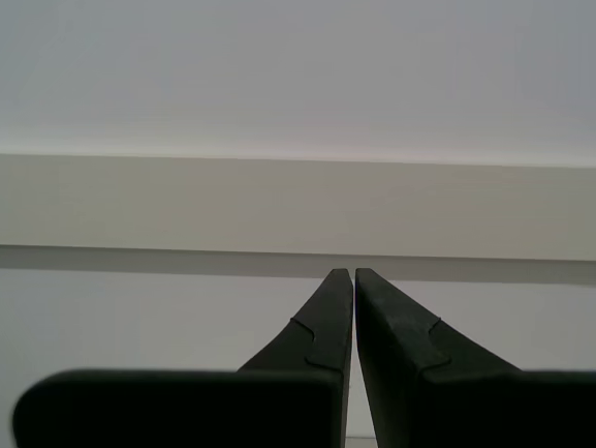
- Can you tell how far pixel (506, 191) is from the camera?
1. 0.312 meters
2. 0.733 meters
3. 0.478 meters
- 3
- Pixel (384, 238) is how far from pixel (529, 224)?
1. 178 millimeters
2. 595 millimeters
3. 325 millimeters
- 1
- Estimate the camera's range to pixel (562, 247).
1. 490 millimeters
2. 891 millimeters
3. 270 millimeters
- 1
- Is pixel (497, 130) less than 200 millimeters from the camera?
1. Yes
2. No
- 2
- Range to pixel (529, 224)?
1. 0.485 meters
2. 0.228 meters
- 1
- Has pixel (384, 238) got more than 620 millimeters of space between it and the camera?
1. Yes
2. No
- 2
